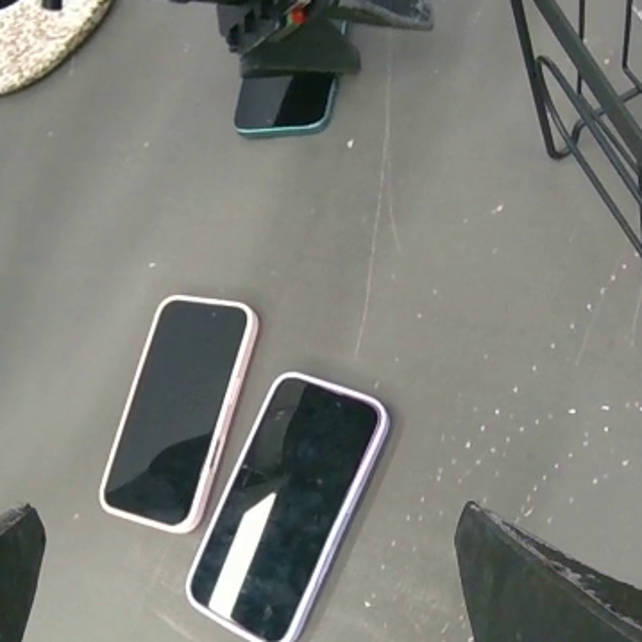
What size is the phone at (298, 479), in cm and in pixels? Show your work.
True size: about 15.1 cm
Edge pixels: (232, 629), (340, 387)
Size in pixels = sqrt((340 - 232)^2 + (629 - 387)^2) = 265 px
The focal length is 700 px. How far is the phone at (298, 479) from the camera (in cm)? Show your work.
Distance = focal length * true size / size in pixels = 700 * 15.1 / 265 = 39.9 cm
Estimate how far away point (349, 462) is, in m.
0.39
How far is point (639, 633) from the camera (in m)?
0.08
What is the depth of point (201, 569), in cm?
41.6
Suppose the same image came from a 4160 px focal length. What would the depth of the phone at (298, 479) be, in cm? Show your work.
Distance = focal length * true size / size in pixels = 4160 * 15.1 / 265 = 237.0 cm
